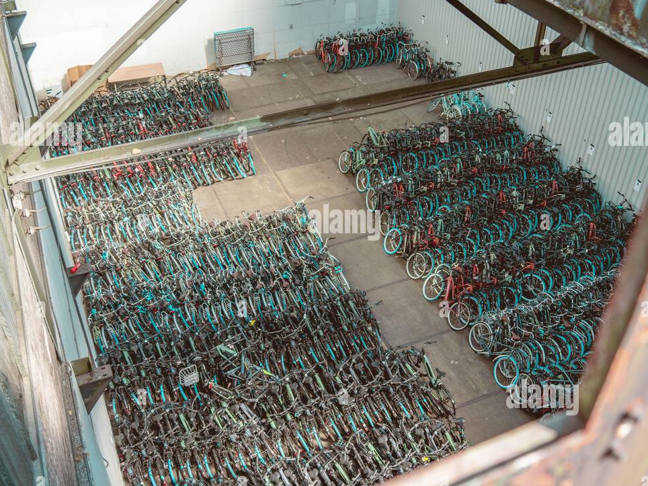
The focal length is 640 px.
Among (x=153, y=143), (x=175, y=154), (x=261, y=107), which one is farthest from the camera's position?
(x=261, y=107)

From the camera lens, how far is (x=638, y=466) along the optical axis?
112cm

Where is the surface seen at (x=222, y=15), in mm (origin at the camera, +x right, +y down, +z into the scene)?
(-3105, -7013, 19845)

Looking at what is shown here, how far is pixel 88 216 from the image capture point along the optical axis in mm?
13259

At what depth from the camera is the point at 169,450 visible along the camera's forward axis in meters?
9.01

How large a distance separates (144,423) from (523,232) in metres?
8.10

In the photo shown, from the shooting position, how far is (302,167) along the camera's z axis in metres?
15.9

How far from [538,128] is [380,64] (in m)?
6.74

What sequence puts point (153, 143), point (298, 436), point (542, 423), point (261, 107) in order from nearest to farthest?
1. point (542, 423)
2. point (153, 143)
3. point (298, 436)
4. point (261, 107)

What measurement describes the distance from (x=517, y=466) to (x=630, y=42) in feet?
9.83

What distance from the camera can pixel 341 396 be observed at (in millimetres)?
9559

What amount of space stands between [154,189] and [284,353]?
230 inches

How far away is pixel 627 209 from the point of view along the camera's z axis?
13.1m

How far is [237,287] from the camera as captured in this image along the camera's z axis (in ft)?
37.6

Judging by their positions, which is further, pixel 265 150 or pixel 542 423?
pixel 265 150

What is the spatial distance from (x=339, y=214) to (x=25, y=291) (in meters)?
9.81

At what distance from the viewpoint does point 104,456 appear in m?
7.35

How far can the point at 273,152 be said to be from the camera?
1642 centimetres

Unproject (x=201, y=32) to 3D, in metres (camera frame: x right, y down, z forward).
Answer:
(-3.77, -6.47, 19.86)

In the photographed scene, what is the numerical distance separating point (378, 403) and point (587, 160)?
8089 mm

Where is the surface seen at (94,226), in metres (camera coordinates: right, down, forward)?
(-4.64, -0.34, 13.05)

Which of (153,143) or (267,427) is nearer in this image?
(153,143)

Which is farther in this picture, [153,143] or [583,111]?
[583,111]
